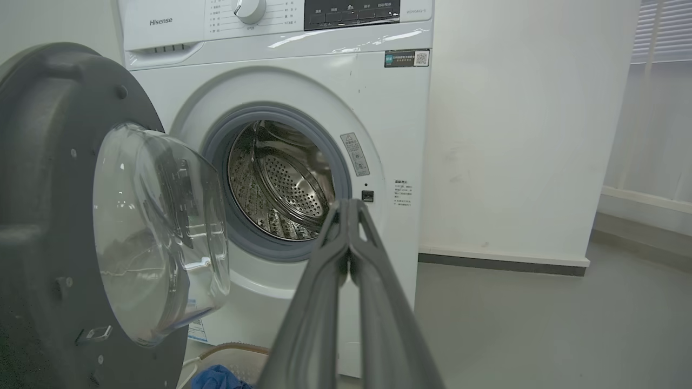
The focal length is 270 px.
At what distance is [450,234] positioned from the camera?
107.6 cm

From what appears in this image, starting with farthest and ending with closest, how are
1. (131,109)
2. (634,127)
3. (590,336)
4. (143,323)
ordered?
(634,127) → (590,336) → (131,109) → (143,323)

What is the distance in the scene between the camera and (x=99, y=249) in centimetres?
23.5

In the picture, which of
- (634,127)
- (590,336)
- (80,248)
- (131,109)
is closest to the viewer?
(80,248)

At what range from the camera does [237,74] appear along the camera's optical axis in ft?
1.601

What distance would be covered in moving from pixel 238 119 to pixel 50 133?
33.5 cm

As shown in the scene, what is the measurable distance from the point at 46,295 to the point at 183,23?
49.1 cm

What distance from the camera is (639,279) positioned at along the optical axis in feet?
3.084

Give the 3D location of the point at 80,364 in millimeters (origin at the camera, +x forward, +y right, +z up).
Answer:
(188, -195, -129)

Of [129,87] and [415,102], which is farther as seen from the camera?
[415,102]

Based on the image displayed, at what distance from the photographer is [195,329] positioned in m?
0.716

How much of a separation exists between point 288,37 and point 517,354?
36.32 inches

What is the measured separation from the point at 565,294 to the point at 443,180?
573mm

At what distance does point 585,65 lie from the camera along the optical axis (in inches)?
31.05

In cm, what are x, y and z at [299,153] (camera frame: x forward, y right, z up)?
(90.7, -14.6, 13.4)

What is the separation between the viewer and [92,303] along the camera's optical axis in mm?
216

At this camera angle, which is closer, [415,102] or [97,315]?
[97,315]

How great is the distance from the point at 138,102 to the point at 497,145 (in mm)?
1001

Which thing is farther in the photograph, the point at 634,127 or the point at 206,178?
the point at 634,127

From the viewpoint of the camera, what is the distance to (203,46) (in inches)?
18.84

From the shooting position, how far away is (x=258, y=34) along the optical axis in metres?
0.449

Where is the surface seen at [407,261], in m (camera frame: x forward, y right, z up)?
(0.498, 0.120, -0.127)

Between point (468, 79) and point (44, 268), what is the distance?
41.20 inches
